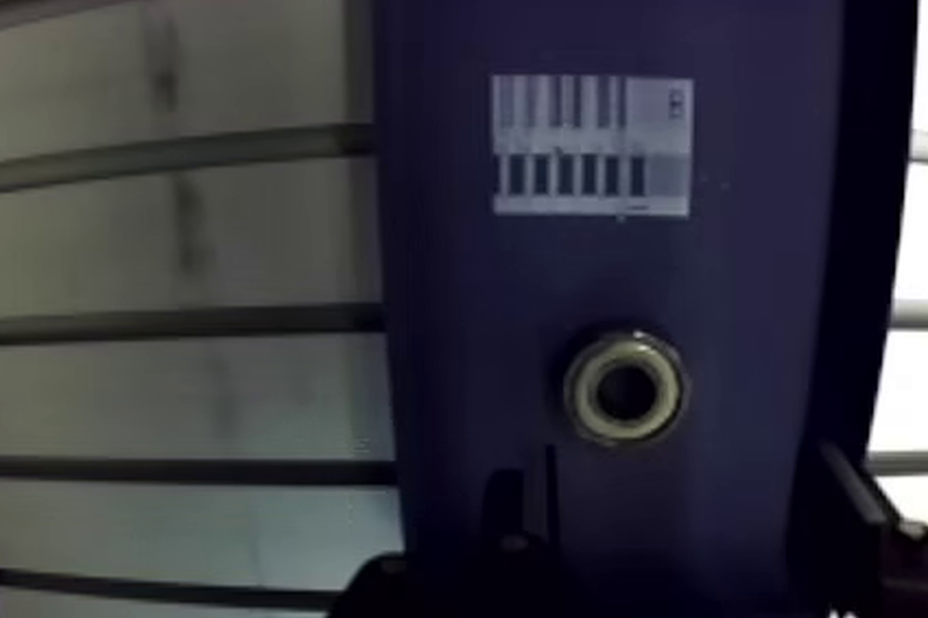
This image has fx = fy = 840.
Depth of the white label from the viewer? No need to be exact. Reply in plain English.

Its depth is about 20 cm.

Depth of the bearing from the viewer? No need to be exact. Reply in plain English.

Its depth is about 23 cm.

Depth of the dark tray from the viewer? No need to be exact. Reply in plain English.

Its depth is about 21 cm.

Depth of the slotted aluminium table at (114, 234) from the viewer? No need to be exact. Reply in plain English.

Its depth is about 22 cm.

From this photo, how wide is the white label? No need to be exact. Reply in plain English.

Something like 5 cm.

